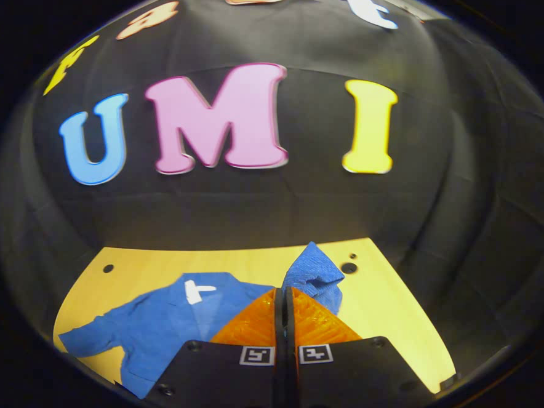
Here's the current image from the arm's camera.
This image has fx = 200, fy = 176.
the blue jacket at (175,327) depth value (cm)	34.0
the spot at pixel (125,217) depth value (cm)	55.6
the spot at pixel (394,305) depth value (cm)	35.7
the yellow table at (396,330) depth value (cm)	28.5
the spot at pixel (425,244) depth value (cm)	65.2
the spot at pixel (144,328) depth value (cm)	32.1
